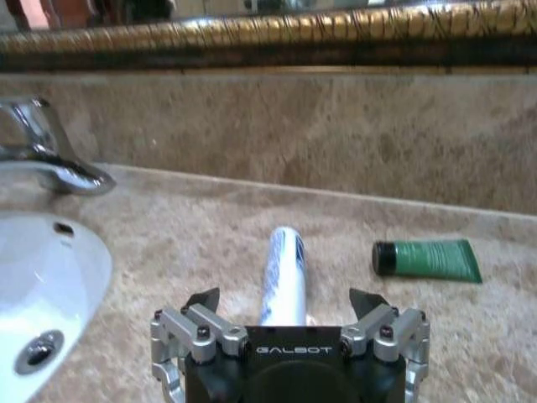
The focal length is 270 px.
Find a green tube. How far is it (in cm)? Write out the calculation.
Pixel: (428, 258)
Endpoints: (372, 253), (477, 261)
Apparent span = √((477 − 372)² + (261 − 253)²) = 105 px
Actual span ≈ 10.3 cm
Depth = focal length × actual span ÷ apparent span = 270 × 10.3 ÷ 105 = 26.5 cm
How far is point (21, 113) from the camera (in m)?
0.39
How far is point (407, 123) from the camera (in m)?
0.33
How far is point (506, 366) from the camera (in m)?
0.21
